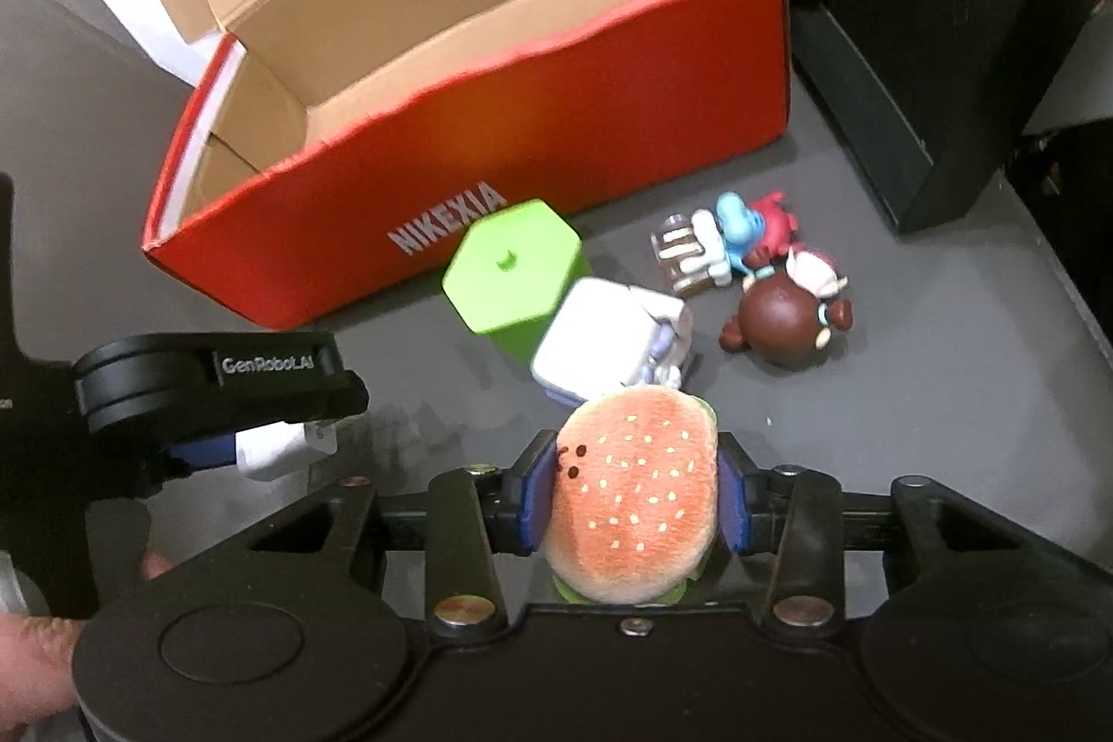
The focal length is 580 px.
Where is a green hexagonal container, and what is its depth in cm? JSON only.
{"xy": [518, 260], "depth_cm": 20.4}
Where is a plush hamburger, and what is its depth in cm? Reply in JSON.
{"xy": [634, 516], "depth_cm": 11.1}
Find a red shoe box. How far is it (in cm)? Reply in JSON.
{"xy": [474, 5], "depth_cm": 34.1}
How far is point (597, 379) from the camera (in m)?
0.178
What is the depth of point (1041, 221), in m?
0.201
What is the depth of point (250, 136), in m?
0.298
